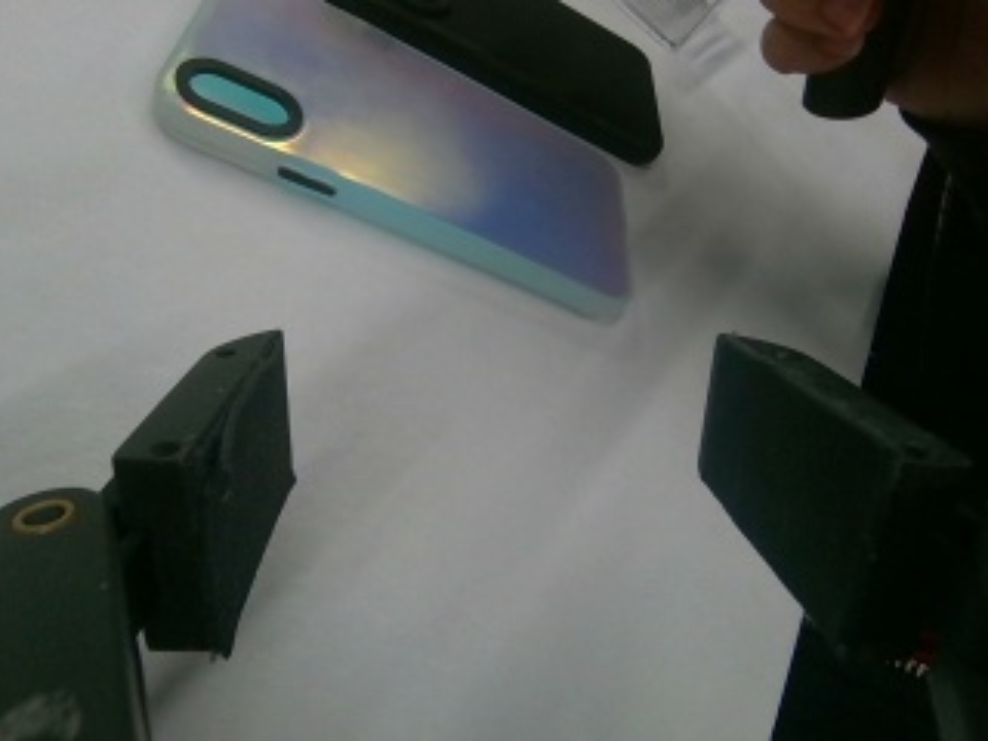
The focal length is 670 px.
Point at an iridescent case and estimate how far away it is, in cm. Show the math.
Location: (301, 94)
Edge pixels: (180, 40), (625, 232)
Span in the image = √((625 - 180)² + (232 - 40)²) = 485 px
Actual span ≈ 14.6 cm
Distance = focal length · actual span / span in the image = 670 · 14.6 / 485 = 20.2 cm
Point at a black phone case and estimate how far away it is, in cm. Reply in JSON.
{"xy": [523, 44], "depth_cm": 25.8}
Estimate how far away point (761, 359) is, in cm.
9.1
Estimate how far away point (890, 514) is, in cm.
6.8
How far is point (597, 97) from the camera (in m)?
0.264
